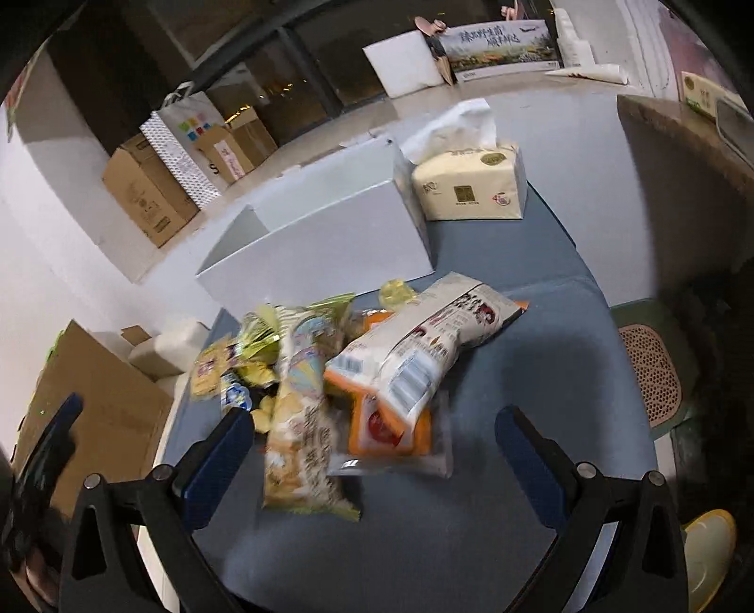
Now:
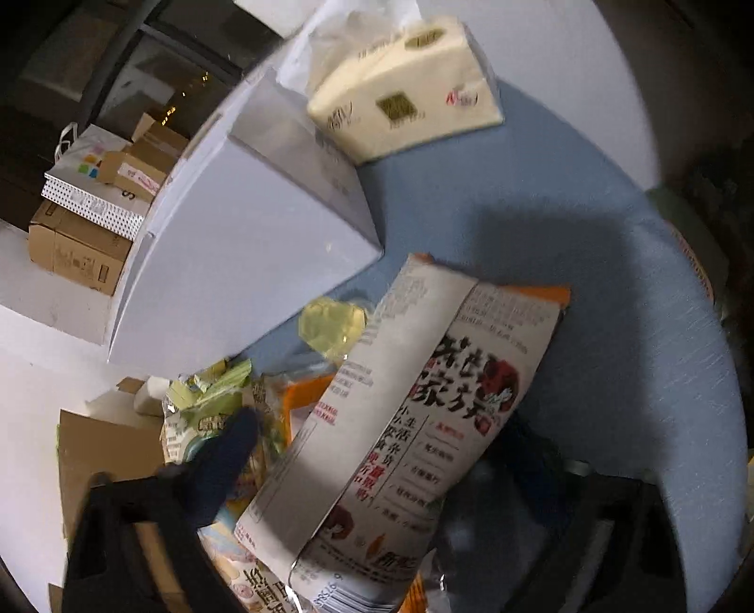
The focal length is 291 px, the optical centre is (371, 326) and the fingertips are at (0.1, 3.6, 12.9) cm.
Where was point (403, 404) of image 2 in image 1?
[449, 304]
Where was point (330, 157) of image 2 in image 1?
[417, 208]
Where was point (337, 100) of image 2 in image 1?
[432, 177]
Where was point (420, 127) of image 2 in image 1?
[473, 208]
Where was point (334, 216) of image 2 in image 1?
[419, 239]
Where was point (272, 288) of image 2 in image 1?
[363, 268]
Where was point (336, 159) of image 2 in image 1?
[419, 211]
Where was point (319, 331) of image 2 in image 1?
[392, 294]
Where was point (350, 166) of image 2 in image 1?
[424, 219]
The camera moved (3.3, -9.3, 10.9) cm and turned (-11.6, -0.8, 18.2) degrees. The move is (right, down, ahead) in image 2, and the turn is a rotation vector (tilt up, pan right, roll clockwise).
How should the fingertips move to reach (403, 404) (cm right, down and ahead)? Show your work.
Match in image 1: (449, 304)
Lens distortion: small
Corrected for the turn = (449, 304) rotated by (11.6, 0.8, -18.2) degrees = (436, 218)
Disparity in y = 218 - 404 = -186 px
Pixels from centre = 218 - 326 = -108 px
Depth = (focal length * move down - pixels from centre * move ahead) / disparity = (291 * (-9.3) - (-108) * 10.9) / (-186) = (-2706.3 - (-1177.2)) / (-186) = -1529.1 / (-186) = 8.2 cm
Right of the camera = (x - centre x) * depth / focal length = (403 - 371) * 8.2 / 291 = 0.9 cm
Down from the camera = (y - centre y) * depth / focal length = (404 - 326) * 8.2 / 291 = 2.2 cm
Offset = (right, down, depth) - fingertips = (0.9, 2.2, 8.2) - (0.1, 3.6, 12.9) = (0.8, -1.4, -4.7) cm
Is that point where the fingertips would close? no
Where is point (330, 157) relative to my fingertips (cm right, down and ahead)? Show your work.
Match in image 1: (417, 208)
Lens distortion: too large to triangulate
Depth ≈ 18.4 cm
Right of the camera ≈ -3.0 cm
Down from the camera ≈ -12.3 cm
Offset = (right, down, depth) - fingertips = (-3.0, -12.3, 18.4) - (0.1, 3.6, 12.9) = (-3.1, -15.9, 5.5) cm
Is that point where the fingertips would close? no
